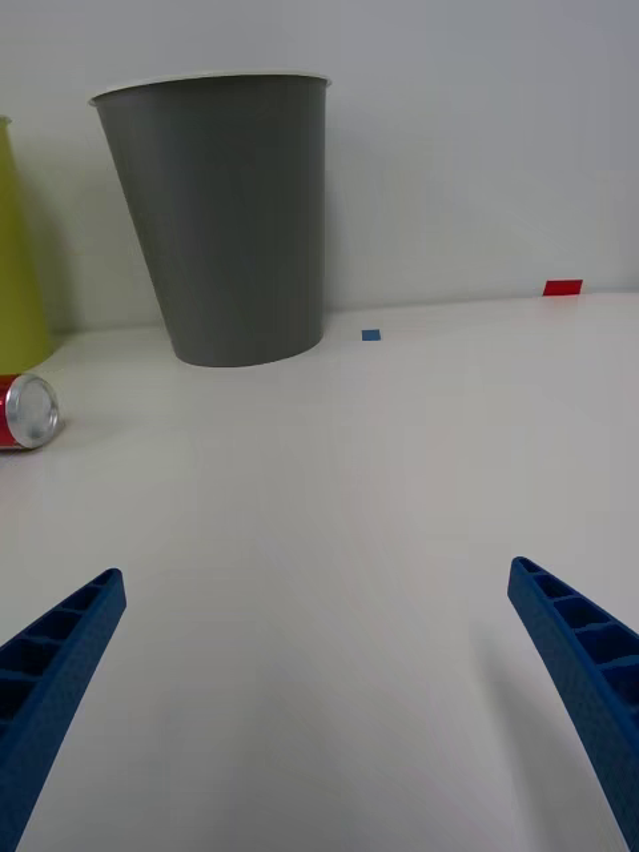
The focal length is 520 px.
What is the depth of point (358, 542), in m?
0.253
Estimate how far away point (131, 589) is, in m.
0.236
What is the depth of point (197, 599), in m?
0.227
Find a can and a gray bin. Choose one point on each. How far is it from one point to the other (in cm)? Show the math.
Can: pixel (27, 410), depth ~ 35.5 cm
Gray bin: pixel (226, 221), depth ~ 42.3 cm
Offset in the image plane ~ 20.0 cm
Depth offset = 42.3 - 35.5 = 6.8 cm
Total distance = sqrt(offset in the image plane**2 + depth offset**2) = sqrt(20.0**2 + 6.8**2) = 21.1 cm
